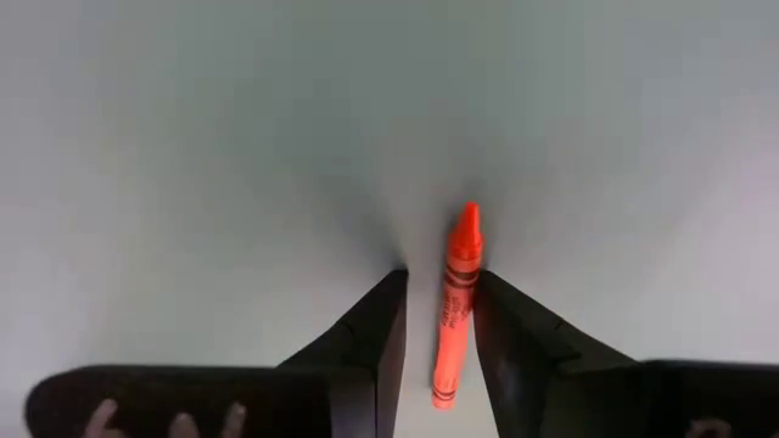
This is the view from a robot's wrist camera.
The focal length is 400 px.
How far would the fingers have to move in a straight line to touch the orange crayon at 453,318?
1.0 cm.
